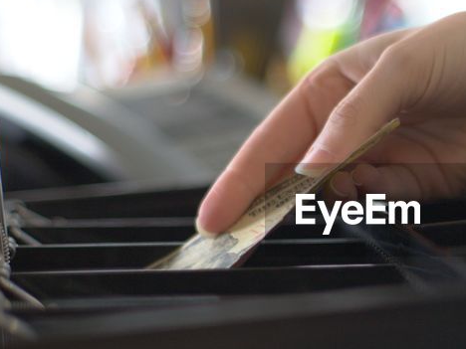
Say the depth of the banknote near x=257, y=219. [meters] Leave out the unit. -> 0.609
